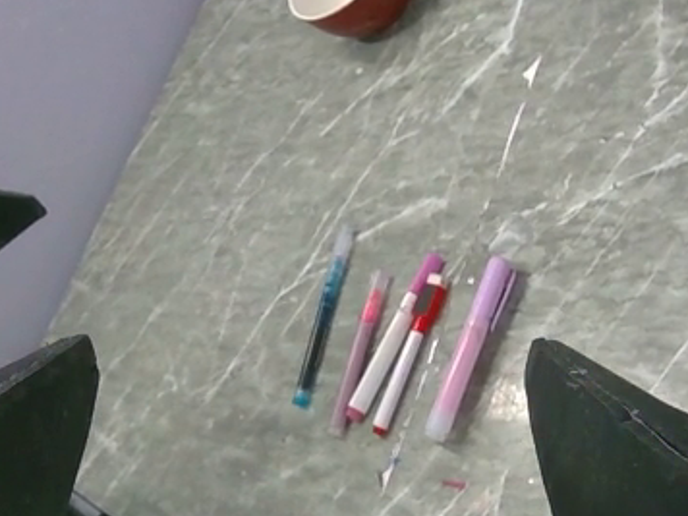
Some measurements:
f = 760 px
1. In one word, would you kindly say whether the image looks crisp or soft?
Soft
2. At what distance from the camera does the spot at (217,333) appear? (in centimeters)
63.8 cm
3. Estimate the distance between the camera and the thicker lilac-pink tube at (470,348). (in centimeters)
45.4 cm
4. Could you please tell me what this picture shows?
Several pens and markers lie side by side on a grey marble-patterned surface between dark gripper fingers, with part of a reddish-brown bowl or cup at the top edge.
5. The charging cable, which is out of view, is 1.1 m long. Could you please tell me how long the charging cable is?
1.1 m
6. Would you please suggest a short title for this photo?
Colourful Pens on Grey Marble
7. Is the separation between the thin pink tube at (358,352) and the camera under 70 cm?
Yes
